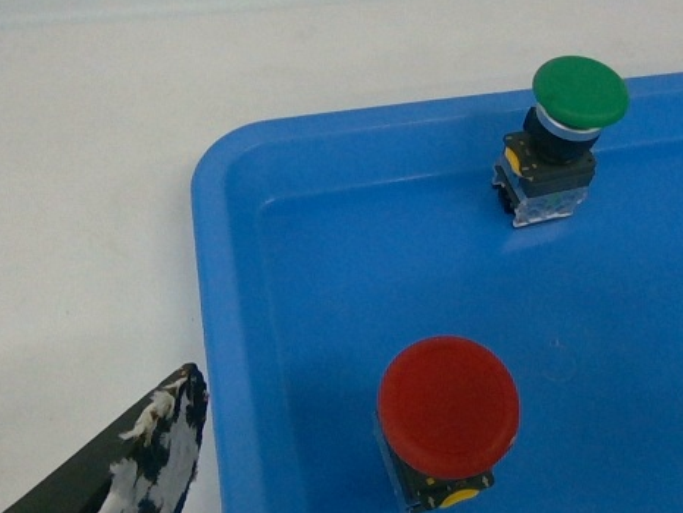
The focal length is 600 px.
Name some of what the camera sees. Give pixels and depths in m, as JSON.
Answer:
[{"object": "green button", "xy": [576, 96], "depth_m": 0.219}, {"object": "shallow blue tray", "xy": [288, 323], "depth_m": 0.251}, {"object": "red button", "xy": [449, 405], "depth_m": 0.154}]

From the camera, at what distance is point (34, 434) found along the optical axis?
0.230 m

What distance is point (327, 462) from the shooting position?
0.219 metres

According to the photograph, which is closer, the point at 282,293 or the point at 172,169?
the point at 282,293

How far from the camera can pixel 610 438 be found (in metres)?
0.225

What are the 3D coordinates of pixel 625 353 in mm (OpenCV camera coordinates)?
(123, 43, 245)

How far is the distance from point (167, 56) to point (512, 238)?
219 mm

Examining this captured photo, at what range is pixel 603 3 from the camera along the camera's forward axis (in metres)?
0.385

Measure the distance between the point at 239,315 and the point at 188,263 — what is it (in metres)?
0.060

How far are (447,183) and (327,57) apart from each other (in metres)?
0.116

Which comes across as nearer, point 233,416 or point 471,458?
point 471,458

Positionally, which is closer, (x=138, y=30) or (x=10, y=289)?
(x=10, y=289)

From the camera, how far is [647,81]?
0.969 feet

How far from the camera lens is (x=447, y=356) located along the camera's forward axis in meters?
0.161

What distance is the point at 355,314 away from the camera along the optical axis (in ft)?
0.830

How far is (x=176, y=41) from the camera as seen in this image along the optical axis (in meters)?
0.351

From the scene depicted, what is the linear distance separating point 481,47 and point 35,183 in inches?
10.08

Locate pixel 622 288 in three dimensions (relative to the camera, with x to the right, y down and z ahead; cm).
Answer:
(13.0, 1.5, 26.2)
